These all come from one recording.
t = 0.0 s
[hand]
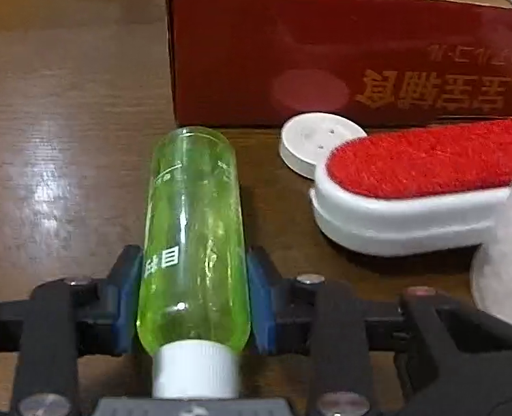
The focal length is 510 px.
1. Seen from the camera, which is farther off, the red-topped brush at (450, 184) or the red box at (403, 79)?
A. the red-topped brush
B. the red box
B
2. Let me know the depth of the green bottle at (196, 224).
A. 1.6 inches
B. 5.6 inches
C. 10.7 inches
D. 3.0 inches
B
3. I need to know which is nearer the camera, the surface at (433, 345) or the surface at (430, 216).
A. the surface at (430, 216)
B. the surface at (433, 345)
B
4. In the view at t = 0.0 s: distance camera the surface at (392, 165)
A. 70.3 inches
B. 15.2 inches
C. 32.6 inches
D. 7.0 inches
D
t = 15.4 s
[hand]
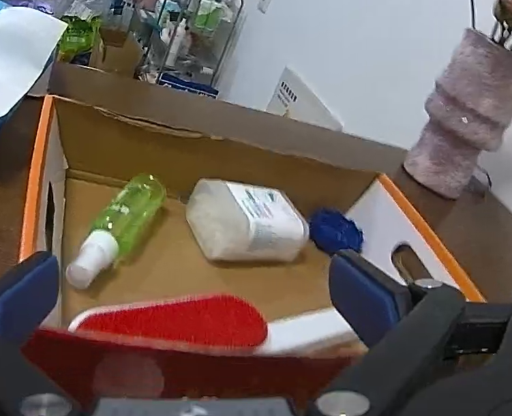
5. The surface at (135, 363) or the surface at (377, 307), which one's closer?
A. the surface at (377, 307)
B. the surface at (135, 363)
A
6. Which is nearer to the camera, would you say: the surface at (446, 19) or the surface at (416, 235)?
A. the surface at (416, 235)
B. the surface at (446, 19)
A
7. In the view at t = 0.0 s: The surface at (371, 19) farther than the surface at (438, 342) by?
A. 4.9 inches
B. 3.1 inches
A
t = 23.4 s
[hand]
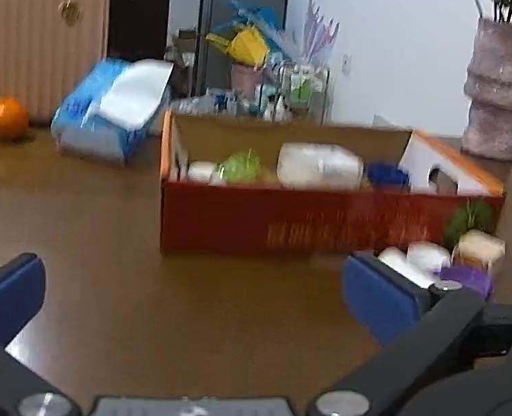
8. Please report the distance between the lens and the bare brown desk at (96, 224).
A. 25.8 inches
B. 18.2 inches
B
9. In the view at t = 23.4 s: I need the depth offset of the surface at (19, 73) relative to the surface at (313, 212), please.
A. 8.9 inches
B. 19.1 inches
A
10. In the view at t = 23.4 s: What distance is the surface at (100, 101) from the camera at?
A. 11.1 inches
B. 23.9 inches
B
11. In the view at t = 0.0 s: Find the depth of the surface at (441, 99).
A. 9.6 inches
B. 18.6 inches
A
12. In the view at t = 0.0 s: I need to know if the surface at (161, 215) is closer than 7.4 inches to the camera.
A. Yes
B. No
A
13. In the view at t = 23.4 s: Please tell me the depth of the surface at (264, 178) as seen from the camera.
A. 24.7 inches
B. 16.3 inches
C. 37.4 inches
A
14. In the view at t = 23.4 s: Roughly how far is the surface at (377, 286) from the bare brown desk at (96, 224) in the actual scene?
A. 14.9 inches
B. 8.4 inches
A
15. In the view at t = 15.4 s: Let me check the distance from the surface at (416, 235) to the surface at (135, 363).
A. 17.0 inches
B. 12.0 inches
B
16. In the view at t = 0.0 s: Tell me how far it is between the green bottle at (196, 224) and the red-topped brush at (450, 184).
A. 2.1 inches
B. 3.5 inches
B
